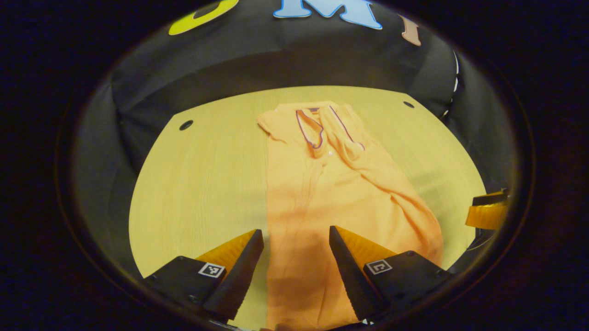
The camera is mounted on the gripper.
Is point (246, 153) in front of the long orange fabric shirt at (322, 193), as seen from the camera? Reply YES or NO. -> NO
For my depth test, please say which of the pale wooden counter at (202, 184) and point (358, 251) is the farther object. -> The pale wooden counter at (202, 184)
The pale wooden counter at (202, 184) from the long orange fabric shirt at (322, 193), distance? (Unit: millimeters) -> 221 mm
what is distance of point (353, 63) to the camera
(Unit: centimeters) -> 40.2 cm
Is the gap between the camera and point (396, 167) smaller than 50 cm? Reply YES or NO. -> YES
